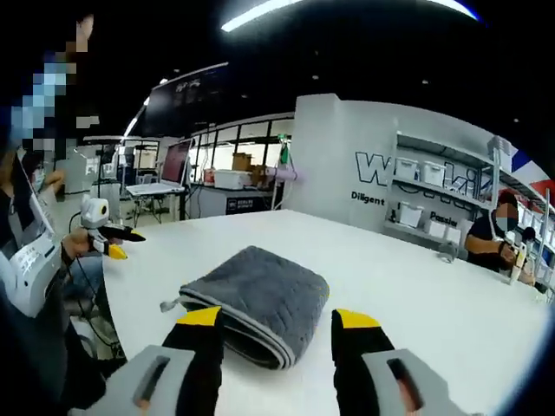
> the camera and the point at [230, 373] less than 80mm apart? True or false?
False.
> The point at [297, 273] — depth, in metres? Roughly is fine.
0.27m.
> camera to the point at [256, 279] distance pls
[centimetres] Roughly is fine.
24cm.
